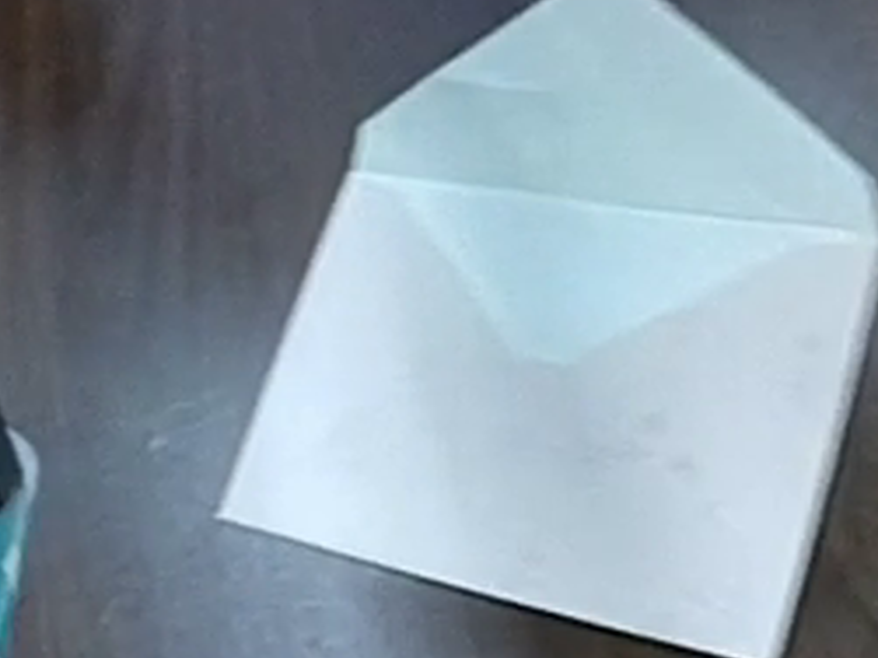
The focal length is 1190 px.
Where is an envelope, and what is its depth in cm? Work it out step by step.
Location: (561, 383)
Endpoints: (497, 595), (667, 7)
Apparent size = √((667 − 497)² + (595 − 7)²) = 612 px
True size ≈ 15.6 cm
Depth = focal length × true size ÷ apparent size = 1190 × 15.6 ÷ 612 = 30.3 cm
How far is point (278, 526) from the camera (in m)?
0.317
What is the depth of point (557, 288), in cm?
31.6
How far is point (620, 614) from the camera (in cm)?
28.0
